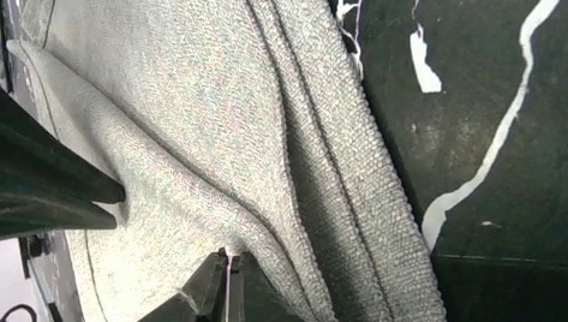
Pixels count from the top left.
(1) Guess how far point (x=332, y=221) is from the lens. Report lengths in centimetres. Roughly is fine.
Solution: Looks like 11 cm.
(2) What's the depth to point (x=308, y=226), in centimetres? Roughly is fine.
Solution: Somewhere near 12 cm.
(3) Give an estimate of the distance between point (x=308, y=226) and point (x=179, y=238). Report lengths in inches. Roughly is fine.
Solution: Somewhere around 3 in.
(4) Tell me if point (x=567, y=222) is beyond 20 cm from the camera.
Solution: Nope
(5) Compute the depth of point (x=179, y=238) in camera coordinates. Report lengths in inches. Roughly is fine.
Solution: 7 in or so.
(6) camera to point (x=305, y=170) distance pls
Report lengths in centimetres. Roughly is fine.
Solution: 12 cm.
